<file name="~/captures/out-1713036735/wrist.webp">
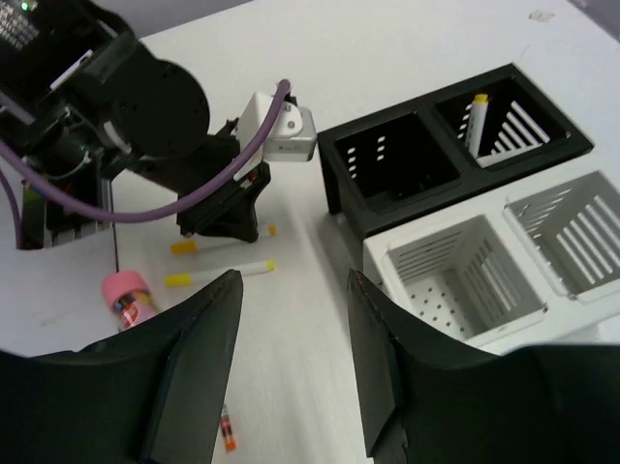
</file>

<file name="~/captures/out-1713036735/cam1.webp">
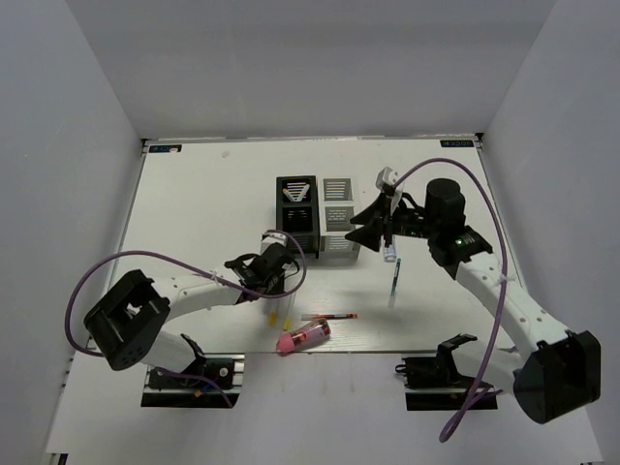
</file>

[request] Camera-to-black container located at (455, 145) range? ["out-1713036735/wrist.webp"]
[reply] ~0.297 m.
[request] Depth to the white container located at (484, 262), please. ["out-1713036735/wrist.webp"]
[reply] ~0.288 m.
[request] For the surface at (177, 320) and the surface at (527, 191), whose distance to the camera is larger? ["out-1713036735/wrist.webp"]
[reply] The surface at (527, 191).
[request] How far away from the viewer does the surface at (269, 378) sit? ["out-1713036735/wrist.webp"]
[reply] ~0.359 m.
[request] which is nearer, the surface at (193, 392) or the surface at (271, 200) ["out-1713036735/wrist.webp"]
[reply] The surface at (193, 392).
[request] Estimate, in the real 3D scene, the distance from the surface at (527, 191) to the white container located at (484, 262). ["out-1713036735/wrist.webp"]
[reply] ~0.059 m.
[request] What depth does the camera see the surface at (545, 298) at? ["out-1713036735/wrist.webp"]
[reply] ~0.234 m.
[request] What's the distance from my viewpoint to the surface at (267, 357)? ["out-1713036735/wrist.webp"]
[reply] ~0.368 m.
